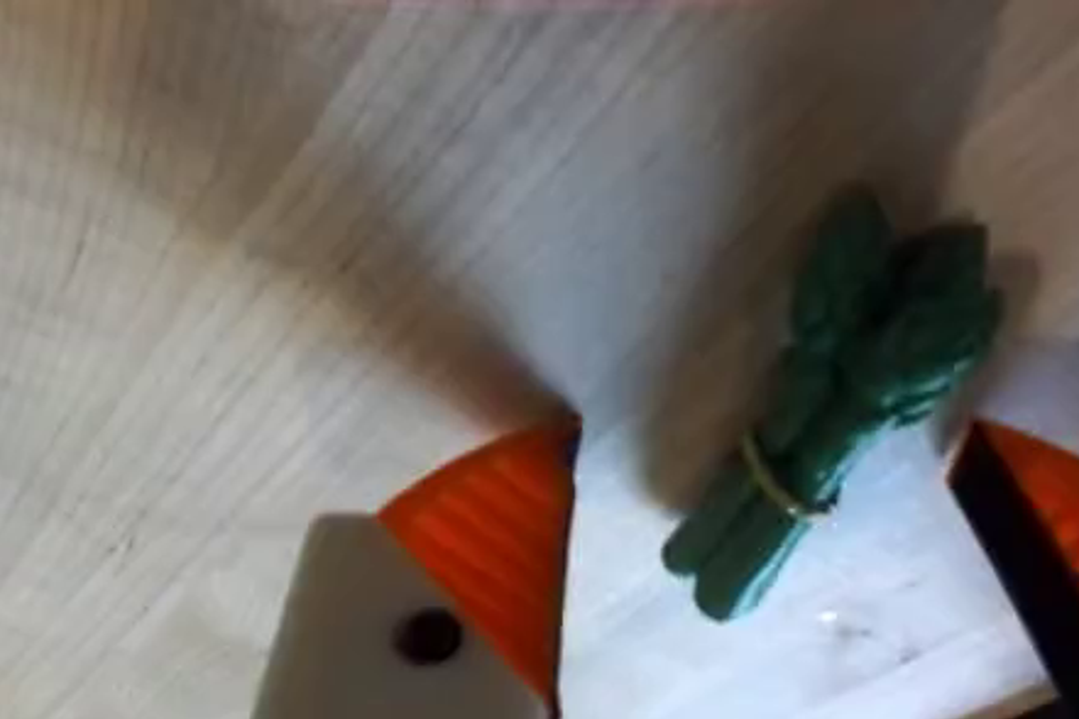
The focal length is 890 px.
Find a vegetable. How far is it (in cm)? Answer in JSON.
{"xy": [833, 399], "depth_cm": 14.7}
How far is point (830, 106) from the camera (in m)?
0.13
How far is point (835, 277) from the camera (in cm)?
13.9
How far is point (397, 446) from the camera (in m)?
0.18
